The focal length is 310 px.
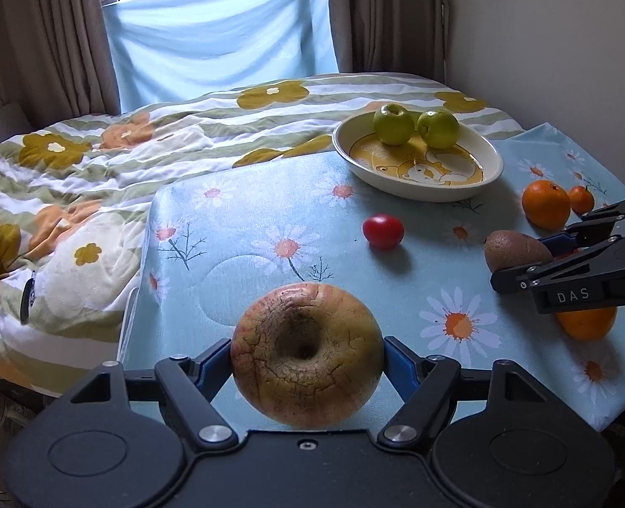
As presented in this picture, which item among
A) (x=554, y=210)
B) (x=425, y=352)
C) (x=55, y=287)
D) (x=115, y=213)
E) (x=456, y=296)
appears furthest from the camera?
(x=115, y=213)

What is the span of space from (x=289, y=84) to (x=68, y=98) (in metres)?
1.062

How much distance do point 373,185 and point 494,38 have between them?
121.2cm

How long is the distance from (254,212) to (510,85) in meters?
1.222

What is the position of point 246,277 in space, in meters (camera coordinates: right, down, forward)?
(-0.053, 0.019, 0.249)

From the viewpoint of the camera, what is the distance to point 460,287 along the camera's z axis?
0.745 ft

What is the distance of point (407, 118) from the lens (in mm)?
342

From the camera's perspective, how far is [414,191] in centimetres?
27.4

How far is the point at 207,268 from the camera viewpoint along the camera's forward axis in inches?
10.18

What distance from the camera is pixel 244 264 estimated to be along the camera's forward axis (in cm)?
25.9

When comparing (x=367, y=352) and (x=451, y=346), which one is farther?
(x=451, y=346)

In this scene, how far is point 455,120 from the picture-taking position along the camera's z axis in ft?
1.103

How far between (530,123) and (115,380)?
4.363 ft

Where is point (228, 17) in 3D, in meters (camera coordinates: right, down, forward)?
(-0.391, -1.139, 1.145)

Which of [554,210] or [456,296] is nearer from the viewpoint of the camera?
[456,296]

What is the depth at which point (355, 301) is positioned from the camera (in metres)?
0.132

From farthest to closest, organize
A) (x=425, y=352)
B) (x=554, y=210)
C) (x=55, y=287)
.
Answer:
(x=55, y=287)
(x=554, y=210)
(x=425, y=352)

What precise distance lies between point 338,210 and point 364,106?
78.5cm

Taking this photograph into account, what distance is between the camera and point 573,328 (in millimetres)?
173

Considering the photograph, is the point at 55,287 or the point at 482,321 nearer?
the point at 482,321

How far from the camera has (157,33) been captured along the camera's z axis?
109.2 centimetres

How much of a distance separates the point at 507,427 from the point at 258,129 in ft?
3.080

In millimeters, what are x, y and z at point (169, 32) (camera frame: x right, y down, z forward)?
(-673, -1080, 1107)
